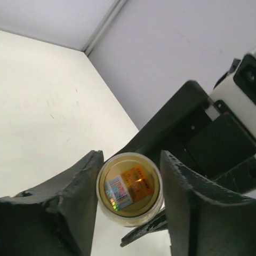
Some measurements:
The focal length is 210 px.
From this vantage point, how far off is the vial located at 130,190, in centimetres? Around 12.1 cm.
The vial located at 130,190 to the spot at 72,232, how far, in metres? Around 0.049 m.
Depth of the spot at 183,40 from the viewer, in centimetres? The camera is 62.6 cm from the spot at 183,40.
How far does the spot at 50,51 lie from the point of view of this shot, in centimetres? Close to 63.8 cm.
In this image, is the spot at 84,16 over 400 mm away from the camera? yes
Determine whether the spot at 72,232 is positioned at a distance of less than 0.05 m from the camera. no
